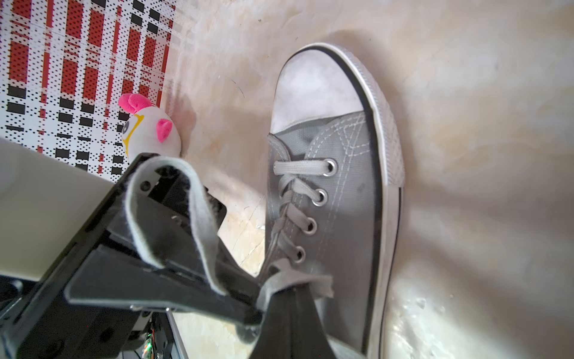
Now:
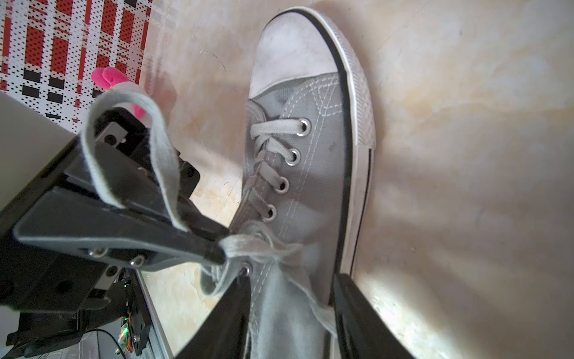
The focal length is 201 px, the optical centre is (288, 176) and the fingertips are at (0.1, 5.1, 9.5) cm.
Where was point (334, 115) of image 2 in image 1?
[362, 155]
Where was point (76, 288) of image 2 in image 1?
[117, 335]
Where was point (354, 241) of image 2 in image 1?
[385, 285]
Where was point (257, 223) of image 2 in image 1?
[289, 272]
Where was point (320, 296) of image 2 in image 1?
[354, 344]
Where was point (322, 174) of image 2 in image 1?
[351, 215]
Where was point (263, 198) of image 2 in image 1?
[292, 242]
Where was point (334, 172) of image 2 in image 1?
[364, 214]
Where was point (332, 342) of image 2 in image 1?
out of view
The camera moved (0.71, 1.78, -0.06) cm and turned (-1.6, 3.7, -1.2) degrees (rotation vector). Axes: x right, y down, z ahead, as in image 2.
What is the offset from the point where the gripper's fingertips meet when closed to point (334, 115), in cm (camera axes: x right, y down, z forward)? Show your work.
In image 1: (362, 155)
Lens distortion: small, but non-square pixels can throw off triangulation
Depth by eye ≈ 10.8 cm
Right of the camera ≈ 2.5 cm
Down from the camera ≈ -3.1 cm
From the fingertips = (right, down, depth) - fingertips = (2.5, -3.1, 10.8) - (0.1, 5.1, 9.5) = (2.4, -8.2, 1.3) cm
Between the fingers? no
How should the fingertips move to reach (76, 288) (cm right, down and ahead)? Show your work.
In image 1: (117, 335)
Lens distortion: small, but non-square pixels can throw off triangulation
Depth by eye ≈ 10.9 cm
Right of the camera ≈ -11.5 cm
Down from the camera ≈ 5.7 cm
From the fingertips = (right, down, depth) - fingertips = (-11.5, 5.7, 10.9) - (0.1, 5.1, 9.5) = (-11.6, 0.6, 1.4) cm
Between the fingers? no
